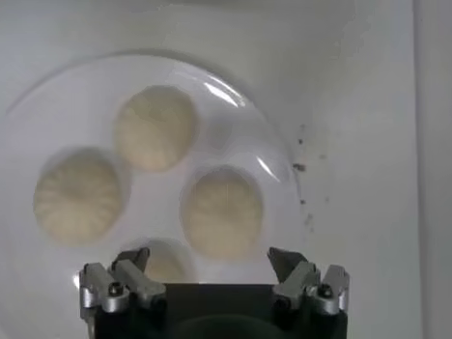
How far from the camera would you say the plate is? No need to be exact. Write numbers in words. two hundred eighty-eight millimetres
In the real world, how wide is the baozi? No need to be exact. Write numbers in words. seventy-five millimetres
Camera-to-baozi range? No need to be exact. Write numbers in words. three hundred eleven millimetres
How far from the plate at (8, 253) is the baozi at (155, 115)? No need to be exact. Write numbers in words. one hundred eighty-eight millimetres
